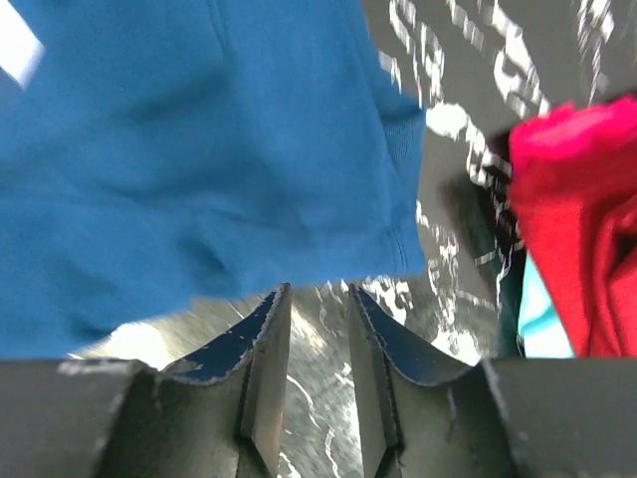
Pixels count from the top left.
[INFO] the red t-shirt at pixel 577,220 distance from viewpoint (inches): 8.0
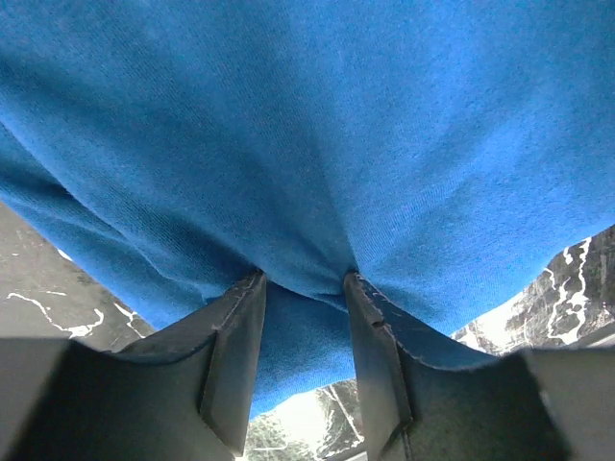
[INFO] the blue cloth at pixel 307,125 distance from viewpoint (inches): 4.6
